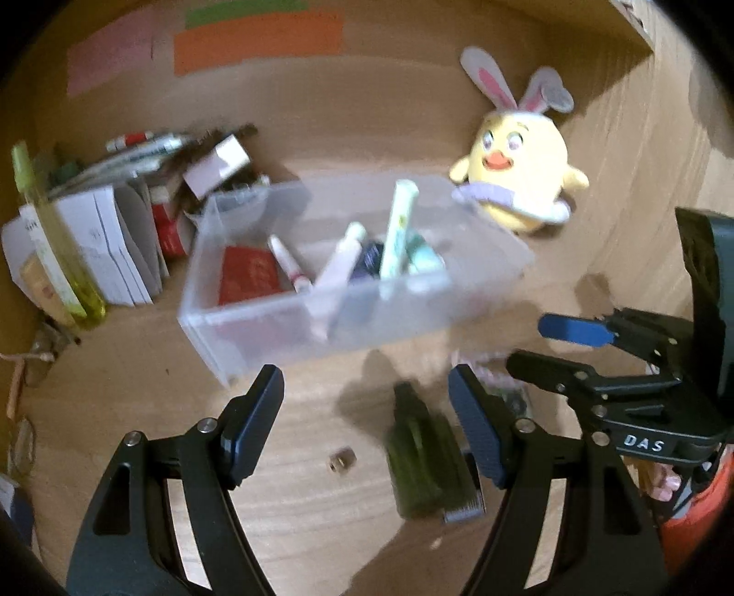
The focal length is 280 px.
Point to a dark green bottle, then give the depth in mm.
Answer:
(424, 463), 120 mm

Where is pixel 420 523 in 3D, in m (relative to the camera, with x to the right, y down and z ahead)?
(0.033, 0.139, 0.127)

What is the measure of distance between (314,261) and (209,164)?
0.160 metres

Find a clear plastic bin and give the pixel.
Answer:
(256, 317)

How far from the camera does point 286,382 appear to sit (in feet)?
0.638

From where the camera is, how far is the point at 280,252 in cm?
26.9

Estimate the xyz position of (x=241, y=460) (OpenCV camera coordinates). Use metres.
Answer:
(-0.036, 0.047, 0.065)

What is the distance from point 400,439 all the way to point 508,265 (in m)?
0.149

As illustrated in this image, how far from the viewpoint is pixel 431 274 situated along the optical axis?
17.5cm

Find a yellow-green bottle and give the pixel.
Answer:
[59, 248]

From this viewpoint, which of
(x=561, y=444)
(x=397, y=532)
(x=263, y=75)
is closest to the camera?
(x=561, y=444)

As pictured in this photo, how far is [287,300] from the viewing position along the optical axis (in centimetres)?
14.9

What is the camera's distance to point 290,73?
253mm

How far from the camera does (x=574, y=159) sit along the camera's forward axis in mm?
294

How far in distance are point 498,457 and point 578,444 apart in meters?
0.030

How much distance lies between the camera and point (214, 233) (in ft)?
0.737

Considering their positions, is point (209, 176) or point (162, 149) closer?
point (162, 149)

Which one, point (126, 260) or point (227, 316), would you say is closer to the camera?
point (227, 316)

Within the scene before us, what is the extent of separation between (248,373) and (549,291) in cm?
32.8

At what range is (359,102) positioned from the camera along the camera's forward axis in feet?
1.004
